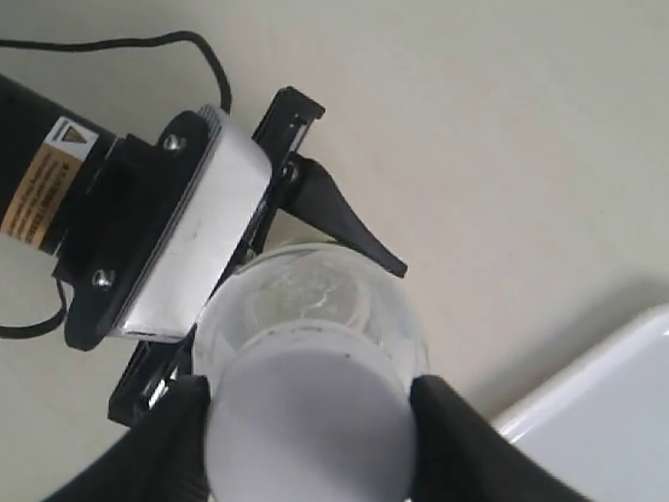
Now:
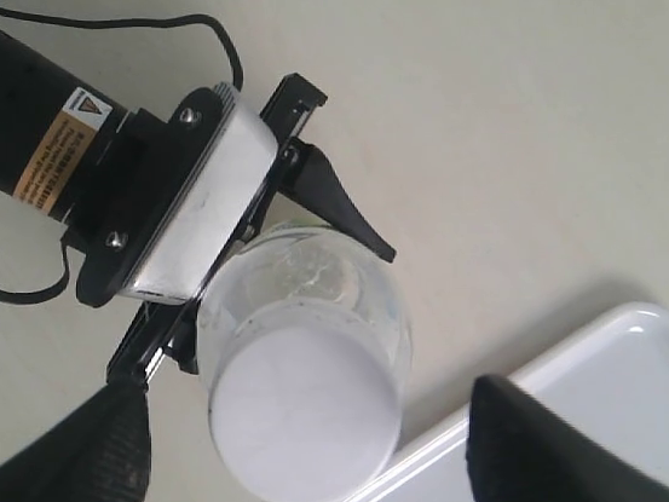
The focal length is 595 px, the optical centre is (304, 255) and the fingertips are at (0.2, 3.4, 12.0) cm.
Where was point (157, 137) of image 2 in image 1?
[145, 164]
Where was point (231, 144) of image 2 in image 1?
[220, 170]
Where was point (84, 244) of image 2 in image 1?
[72, 281]
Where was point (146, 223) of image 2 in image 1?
[135, 258]
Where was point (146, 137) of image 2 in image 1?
[134, 164]
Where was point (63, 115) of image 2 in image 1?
[46, 147]
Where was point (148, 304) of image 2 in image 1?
[145, 340]
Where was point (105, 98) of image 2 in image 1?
[91, 125]
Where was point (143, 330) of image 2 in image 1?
[143, 364]
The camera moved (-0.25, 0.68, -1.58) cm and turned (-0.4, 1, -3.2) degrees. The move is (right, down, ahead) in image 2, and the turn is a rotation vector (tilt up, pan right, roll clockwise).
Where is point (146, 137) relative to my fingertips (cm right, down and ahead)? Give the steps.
In image 1: (134, 164)
Lens distortion: small
Without the rotation = (134, 164) rotated by (0.4, -1, 3.2) degrees = (128, 150)
Disparity in x = 128 - 146 = -18 px
Pixels from centre = 128 - 304 = -176 px
Depth = (focal length * move right - pixels from centre * move ahead) / disparity = (595 * (-0.25) - (-176) * (-1.58)) / (-18) = (-148.75 - 278.08) / (-18) = -426.83 / (-18) = 23.7 cm
Right of the camera = (x - centre x) * depth / focal length = (146 - 304) * 23.7 / 595 = -6.3 cm
Down from the camera = (y - centre y) * depth / focal length = (137 - 255) * 23.7 / 595 = -4.7 cm
Offset = (right, down, depth) - fingertips = (-6.3, -4.7, 23.7) - (0.2, 3.4, 12.0) = (-6.5, -8.1, 11.7) cm
Would the fingertips close on that exact spot? no
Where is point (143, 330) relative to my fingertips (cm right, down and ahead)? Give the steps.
In image 1: (143, 364)
Lens distortion: small
Without the rotation = (143, 364) rotated by (0.4, -1, 3.2) degrees = (126, 351)
Disparity in y = 351 - 330 = 21 px
Pixels from centre = 351 - 255 = 96 px
Depth = (focal length * move down - pixels from centre * move ahead) / disparity = (595 * 0.68 - 96 * (-1.58)) / 21 = (404.6 - (-151.68)) / 21 = 556.28 / 21 = 26.5 cm
Right of the camera = (x - centre x) * depth / focal length = (143 - 304) * 26.5 / 595 = -7.2 cm
Down from the camera = (y - centre y) * depth / focal length = (330 - 255) * 26.5 / 595 = 3.3 cm
Offset = (right, down, depth) - fingertips = (-7.2, 3.3, 26.5) - (0.2, 3.4, 12.0) = (-7.4, -0.1, 14.5) cm
Would the fingertips close on that exact spot? no
